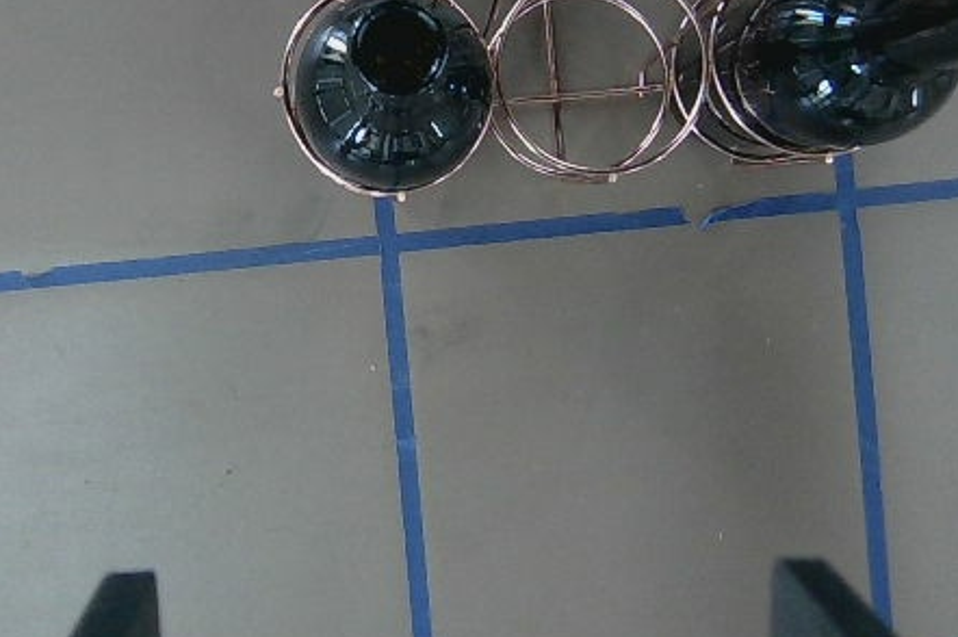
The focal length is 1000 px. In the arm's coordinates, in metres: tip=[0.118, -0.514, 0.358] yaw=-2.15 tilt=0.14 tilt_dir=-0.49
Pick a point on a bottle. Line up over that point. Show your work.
Bottle: pixel (848, 53)
Spot straight below the gripper: (420, 360)
Gap right in the picture ≈ 0.144 m
Gap up in the picture ≈ 0.119 m
Picture right, in the arm's axes = (cos(yaw), sin(yaw)) = (cos(-2.15), sin(-2.15)) = (-0.547, -0.837)
Picture up, in the arm's axes = (-sin(yaw), cos(yaw)) = (0.837, -0.547)
Move = gap right × picture right + gap up × picture up = 0.144 × (-0.547, -0.837) + 0.119 × (0.837, -0.547) = (0.021, -0.186) m
New position = tip + move = (0.118, -0.514) + (0.021, -0.186) = (0.139, -0.700) m
Distance to move = √(0.021² + (-0.186)²) = 0.187 m
Lined up to begin with (within 0.02 m)? 0.187 ≥ 0.02, so no
